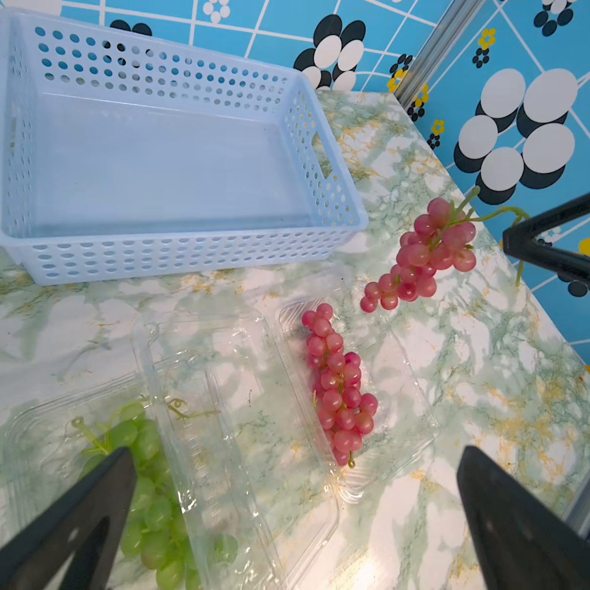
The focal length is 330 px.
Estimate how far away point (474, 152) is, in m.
0.694
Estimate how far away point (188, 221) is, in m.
0.387
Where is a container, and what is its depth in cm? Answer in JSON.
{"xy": [403, 433], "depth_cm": 37.3}
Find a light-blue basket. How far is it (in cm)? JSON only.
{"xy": [164, 161], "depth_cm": 41.0}
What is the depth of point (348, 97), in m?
0.658
